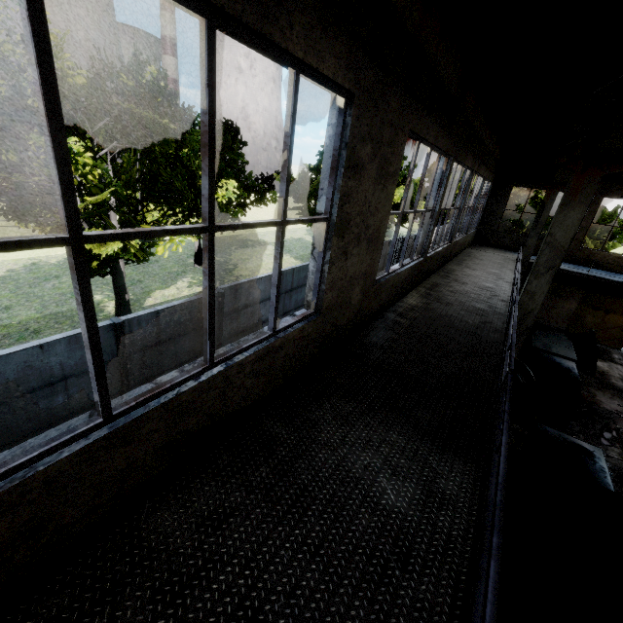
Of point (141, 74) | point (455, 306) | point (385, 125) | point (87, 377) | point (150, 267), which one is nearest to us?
point (385, 125)

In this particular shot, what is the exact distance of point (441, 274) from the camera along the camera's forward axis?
11.2 meters

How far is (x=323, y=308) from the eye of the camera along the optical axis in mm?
4418

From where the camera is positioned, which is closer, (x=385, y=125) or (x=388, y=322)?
(x=385, y=125)

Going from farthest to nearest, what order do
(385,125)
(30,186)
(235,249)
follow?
(235,249) > (30,186) > (385,125)

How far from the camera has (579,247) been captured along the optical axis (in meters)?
16.9

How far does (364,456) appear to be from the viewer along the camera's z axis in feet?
11.2

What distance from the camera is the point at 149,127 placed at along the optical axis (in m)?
10.6

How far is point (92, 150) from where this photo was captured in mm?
10859

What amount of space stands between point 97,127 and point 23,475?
1303 centimetres

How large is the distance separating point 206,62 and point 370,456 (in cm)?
372

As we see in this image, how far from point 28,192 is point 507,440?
41.7 feet

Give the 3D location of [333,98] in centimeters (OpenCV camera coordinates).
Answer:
(25, -238, 349)

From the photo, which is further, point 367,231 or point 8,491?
point 367,231

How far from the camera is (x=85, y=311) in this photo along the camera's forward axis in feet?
6.07

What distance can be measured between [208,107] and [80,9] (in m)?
75.9

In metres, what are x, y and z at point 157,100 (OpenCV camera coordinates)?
(-5.48, -7.48, 11.05)

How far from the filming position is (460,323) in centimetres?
724

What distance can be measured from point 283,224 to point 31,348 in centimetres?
553

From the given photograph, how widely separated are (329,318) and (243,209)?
1897cm

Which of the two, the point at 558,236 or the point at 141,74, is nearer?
the point at 558,236

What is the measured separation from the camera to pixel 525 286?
24.4ft

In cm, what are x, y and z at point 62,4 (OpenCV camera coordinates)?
(-3823, -4720, 4788)
